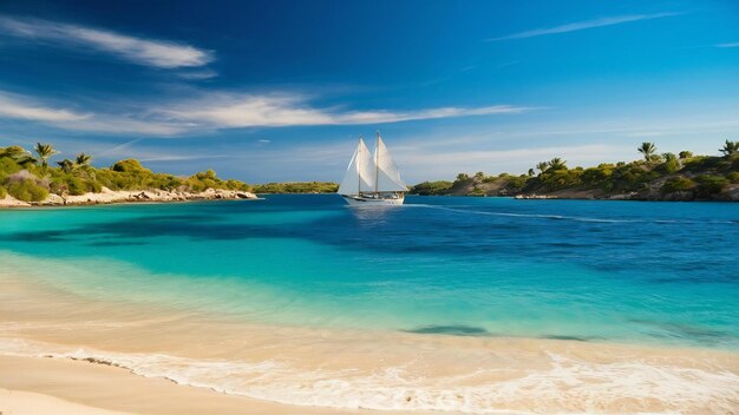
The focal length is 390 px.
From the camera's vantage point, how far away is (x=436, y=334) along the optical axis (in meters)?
10.1

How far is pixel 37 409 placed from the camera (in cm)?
449

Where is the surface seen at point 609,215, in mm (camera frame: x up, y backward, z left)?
(-1280, -65500, -40078)

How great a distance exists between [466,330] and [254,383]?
19.6ft

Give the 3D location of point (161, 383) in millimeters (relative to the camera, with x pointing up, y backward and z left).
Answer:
(-2866, -6375, 3383)

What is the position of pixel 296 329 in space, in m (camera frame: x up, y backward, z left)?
(-3.21, -10.33, 1.91)

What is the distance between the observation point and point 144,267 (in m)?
20.8

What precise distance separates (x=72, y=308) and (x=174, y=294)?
313cm

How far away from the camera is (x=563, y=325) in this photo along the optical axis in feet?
36.0

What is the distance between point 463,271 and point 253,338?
1294cm

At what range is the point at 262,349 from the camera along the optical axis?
8.50 metres

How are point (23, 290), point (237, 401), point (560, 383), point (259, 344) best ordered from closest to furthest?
point (237, 401), point (560, 383), point (259, 344), point (23, 290)

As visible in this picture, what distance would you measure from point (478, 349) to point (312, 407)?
454 centimetres

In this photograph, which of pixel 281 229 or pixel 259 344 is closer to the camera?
pixel 259 344

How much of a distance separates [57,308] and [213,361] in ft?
25.8

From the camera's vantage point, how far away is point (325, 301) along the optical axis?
1380 cm

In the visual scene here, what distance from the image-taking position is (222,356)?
7.97m

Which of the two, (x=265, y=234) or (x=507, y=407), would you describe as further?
(x=265, y=234)

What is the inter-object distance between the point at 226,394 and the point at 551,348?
6.99 m

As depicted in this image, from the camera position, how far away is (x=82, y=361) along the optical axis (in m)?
7.34

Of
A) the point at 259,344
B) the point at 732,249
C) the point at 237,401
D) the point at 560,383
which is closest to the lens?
the point at 237,401

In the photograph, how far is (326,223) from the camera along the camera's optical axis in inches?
2151
